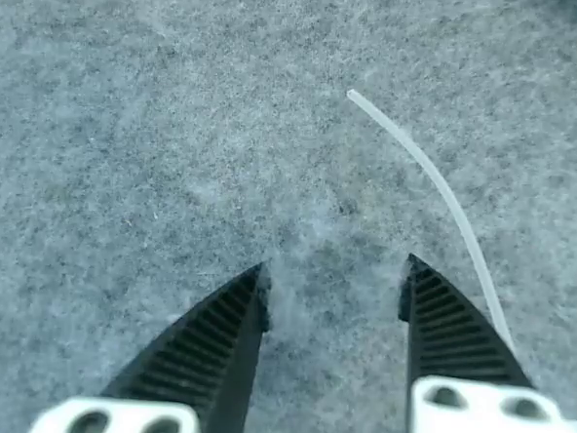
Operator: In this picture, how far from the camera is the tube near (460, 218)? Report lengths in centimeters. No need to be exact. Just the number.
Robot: 14
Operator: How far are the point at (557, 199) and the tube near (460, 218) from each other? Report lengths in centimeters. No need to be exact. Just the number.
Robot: 3
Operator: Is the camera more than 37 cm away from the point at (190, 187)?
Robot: No
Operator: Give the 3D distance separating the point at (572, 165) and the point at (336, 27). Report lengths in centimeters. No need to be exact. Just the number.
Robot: 9
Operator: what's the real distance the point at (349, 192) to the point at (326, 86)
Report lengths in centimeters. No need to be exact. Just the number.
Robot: 4
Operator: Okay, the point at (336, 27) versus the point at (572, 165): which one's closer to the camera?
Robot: point at (572, 165)
